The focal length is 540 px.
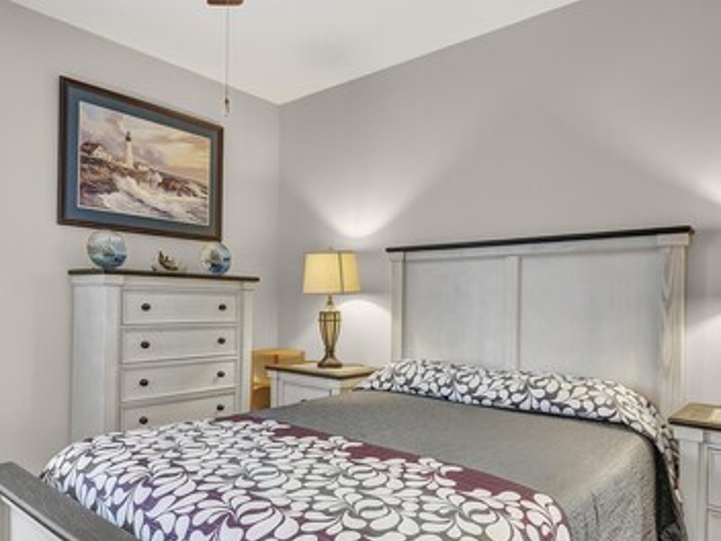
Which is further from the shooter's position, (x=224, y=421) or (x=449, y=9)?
(x=449, y=9)

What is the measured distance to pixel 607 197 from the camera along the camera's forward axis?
259 cm

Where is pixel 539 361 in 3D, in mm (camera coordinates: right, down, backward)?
(886, 457, -2624)

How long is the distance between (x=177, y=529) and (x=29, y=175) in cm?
238

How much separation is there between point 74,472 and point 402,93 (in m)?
2.76

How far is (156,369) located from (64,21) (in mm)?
1934

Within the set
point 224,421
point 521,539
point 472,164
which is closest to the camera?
point 521,539

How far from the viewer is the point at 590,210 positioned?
2.63 meters

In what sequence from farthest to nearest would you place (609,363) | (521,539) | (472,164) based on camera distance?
(472,164)
(609,363)
(521,539)

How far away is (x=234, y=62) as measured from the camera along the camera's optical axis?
11.3 feet

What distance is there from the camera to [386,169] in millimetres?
3466

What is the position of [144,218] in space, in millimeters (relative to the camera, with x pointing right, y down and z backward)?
(-1300, -304, -3255)

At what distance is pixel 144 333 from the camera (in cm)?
278

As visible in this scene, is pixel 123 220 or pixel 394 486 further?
pixel 123 220

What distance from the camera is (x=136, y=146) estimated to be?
10.6ft

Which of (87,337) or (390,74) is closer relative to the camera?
(87,337)

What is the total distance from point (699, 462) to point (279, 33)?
9.37 ft

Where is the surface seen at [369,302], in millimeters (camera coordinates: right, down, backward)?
(61, 219, -3507)

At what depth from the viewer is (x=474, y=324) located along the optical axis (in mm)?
2875

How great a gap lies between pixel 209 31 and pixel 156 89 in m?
0.55

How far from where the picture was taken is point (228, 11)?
112 inches

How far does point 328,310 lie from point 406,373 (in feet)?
2.95

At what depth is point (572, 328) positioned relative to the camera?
2.54 m
